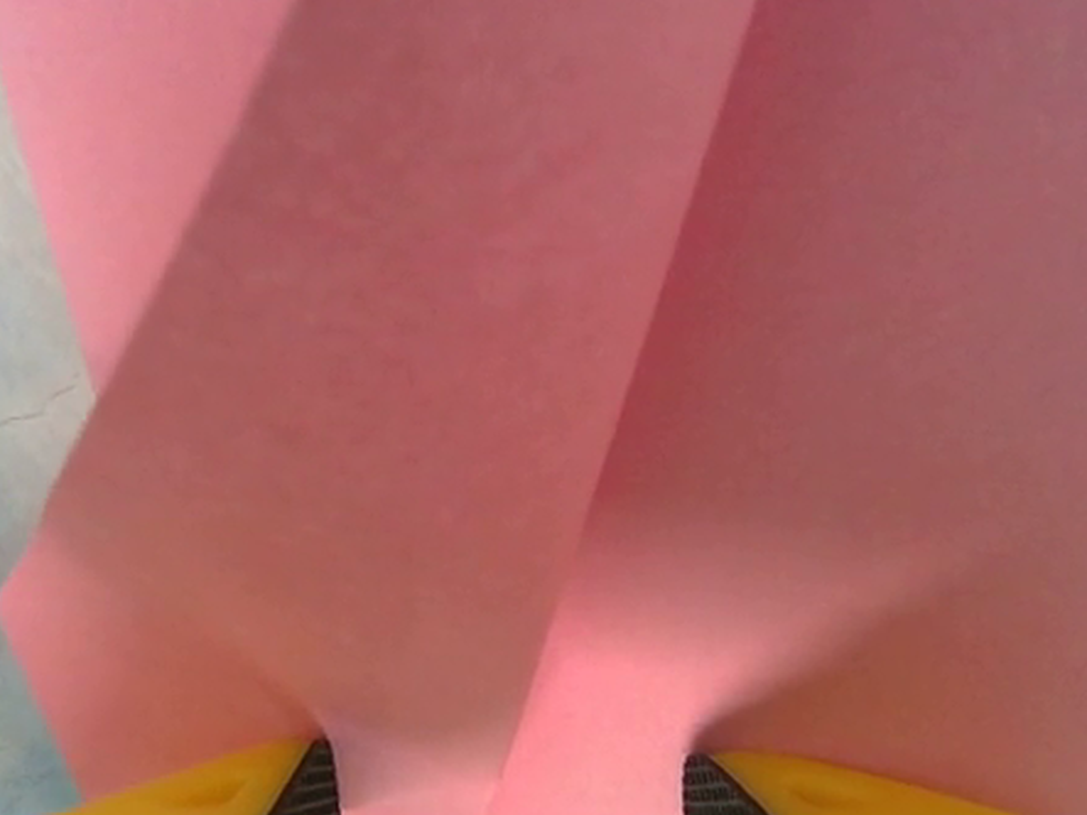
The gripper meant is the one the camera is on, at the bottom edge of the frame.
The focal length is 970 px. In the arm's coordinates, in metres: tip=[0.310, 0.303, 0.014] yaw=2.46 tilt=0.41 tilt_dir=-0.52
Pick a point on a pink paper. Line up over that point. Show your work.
Pink paper: pixel (928, 455)
Where the gripper would land: (535, 760)
Offset right in the picture ~ 0.028 m
Offset up in the picture ~ 0.042 m
Picture right, in the arm's axes = (cos(yaw), sin(yaw)) = (cos(2.46), sin(2.46)) = (-0.777, 0.630)
Picture up, in the arm's axes = (-sin(yaw), cos(yaw)) = (-0.630, -0.777)
Move = offset right * picture right + offset up * picture up = 0.028 * (-0.777, 0.630) + 0.042 * (-0.630, -0.777) = (-0.048, -0.015) m
New position = tip + move = (0.310, 0.303) + (-0.048, -0.015) = (0.262, 0.288) m
Length of the move = sqrt((-0.048)**2 + (-0.015)**2) = 0.050 m
Lined up before moving (within 0.02 m)? 0.050 >= 0.02, so no
